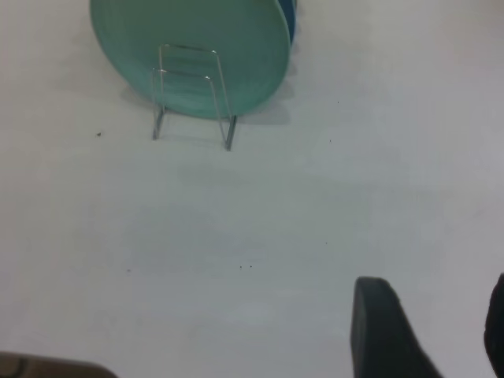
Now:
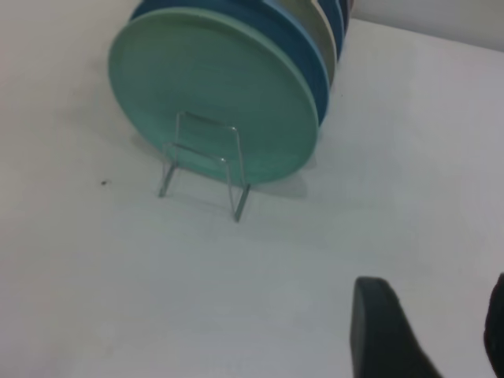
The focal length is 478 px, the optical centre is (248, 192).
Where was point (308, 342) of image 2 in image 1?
[308, 240]
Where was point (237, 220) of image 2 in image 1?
[228, 149]
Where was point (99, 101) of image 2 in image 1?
[85, 66]
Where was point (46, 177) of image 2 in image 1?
[46, 135]
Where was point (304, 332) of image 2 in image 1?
[304, 232]
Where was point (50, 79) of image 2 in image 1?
[36, 54]
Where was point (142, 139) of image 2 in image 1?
[130, 93]
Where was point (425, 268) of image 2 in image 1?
[406, 167]
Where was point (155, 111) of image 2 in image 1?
[139, 54]
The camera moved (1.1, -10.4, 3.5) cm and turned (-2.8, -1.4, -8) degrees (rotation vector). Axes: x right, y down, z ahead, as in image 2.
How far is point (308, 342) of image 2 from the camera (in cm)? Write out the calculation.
Match in image 1: (308, 240)
Lens distortion: small
Corrected for the turn = (308, 240) rotated by (2.8, 1.4, 8) degrees = (314, 225)
Shift in y = 225 - 342 = -117 px
Pixels from centre = 225 - 192 = 33 px
Depth = (focal length × move down - pixels from centre × move ahead) / shift = (478 × (-10.4) - 33 × 3.5) / (-117) = (-4971.2 - 115.5) / (-117) = -5086.7 / (-117) = 43.5 cm
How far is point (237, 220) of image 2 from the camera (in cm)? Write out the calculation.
Match in image 1: (228, 149)
Lens distortion: small
Corrected for the turn = (228, 149) rotated by (2.8, 1.4, 8) degrees = (247, 124)
Shift in y = 124 - 220 = -96 px
Pixels from centre = 124 - 192 = -68 px
Depth = (focal length × move down - pixels from centre × move ahead) / shift = (478 × (-10.4) - (-68) × 3.5) / (-96) = (-4971.2 - (-238)) / (-96) = -4733.2 / (-96) = 49.3 cm
